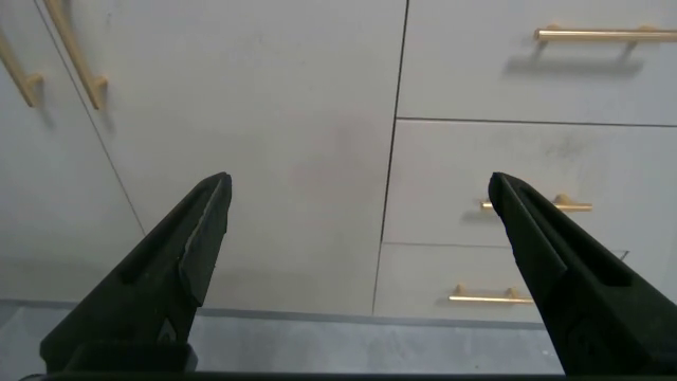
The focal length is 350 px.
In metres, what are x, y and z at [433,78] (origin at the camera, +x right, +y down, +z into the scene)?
(0.102, -0.119, 0.364)

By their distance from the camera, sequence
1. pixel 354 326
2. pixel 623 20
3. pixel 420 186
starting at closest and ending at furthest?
pixel 623 20
pixel 420 186
pixel 354 326

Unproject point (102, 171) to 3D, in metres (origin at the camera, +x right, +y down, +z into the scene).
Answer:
(-0.320, -0.027, 0.474)

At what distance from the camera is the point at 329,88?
37.6cm

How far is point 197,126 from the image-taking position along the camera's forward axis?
1.366 feet

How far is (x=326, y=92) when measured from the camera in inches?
14.96

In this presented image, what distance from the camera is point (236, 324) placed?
0.773 meters

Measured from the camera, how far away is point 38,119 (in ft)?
1.400

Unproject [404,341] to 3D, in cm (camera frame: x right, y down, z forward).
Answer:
(13.9, 30.5, 70.9)

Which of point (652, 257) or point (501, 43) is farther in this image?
point (652, 257)

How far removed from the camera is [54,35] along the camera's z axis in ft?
1.204

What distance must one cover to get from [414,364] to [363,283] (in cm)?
23.8

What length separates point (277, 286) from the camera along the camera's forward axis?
602mm

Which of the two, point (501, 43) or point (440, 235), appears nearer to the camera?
point (501, 43)

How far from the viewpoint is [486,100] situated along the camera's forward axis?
37.6 cm

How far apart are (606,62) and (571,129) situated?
0.075 m

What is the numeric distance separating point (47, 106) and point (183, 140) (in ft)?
0.534

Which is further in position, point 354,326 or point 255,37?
point 354,326

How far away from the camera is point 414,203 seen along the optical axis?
1.533ft

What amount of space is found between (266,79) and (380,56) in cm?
12.4

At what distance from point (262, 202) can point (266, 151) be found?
0.084 m

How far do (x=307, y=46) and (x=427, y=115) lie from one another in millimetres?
151

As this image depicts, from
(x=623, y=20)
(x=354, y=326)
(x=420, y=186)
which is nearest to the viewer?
(x=623, y=20)
